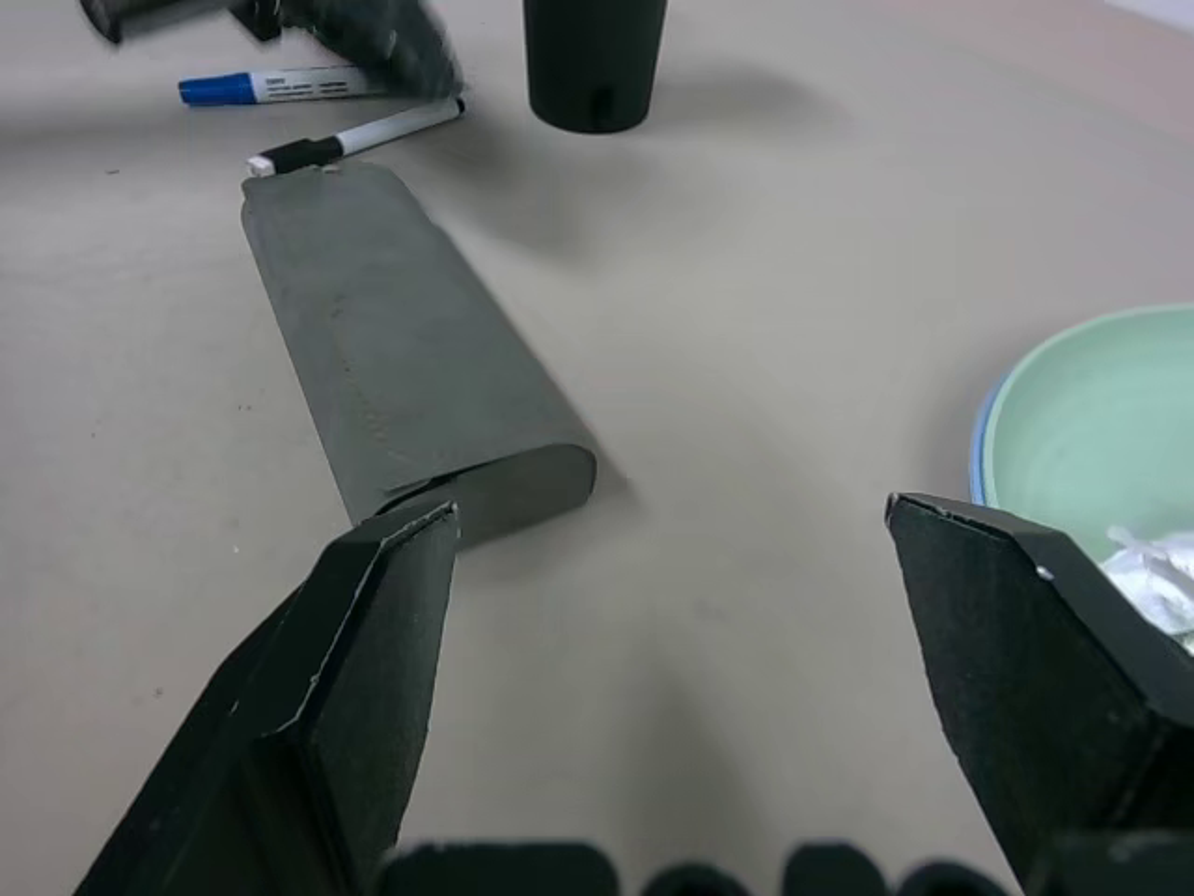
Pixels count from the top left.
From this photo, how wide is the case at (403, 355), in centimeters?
About 5.6cm.
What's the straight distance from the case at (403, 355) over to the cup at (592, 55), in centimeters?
About 19.7cm.
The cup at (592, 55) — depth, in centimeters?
About 31.1cm.
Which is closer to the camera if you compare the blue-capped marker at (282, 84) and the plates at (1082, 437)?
The plates.
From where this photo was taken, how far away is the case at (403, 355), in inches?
About 7.3in.
